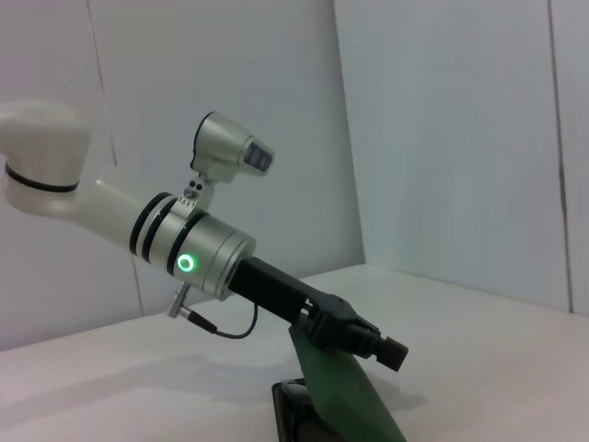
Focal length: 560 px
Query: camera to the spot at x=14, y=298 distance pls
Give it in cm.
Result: 72.1cm
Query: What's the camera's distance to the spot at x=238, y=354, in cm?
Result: 60.2cm
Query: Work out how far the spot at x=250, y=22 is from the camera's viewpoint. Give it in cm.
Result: 79.8cm
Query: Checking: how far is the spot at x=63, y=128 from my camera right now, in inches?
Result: 15.7in
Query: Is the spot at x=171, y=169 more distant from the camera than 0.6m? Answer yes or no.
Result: Yes
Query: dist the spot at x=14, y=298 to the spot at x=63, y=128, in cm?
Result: 41.2cm
